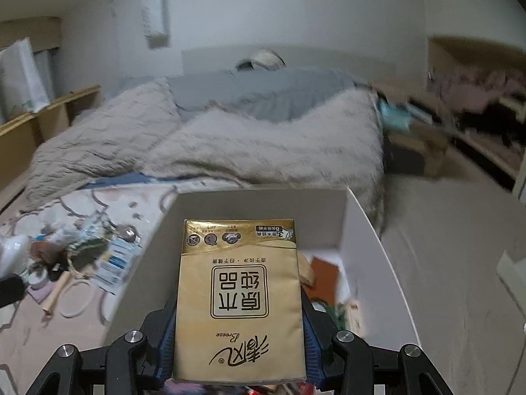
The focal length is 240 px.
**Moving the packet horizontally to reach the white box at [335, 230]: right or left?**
Right.

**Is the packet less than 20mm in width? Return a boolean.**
False

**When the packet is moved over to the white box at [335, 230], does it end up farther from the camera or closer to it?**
Farther.

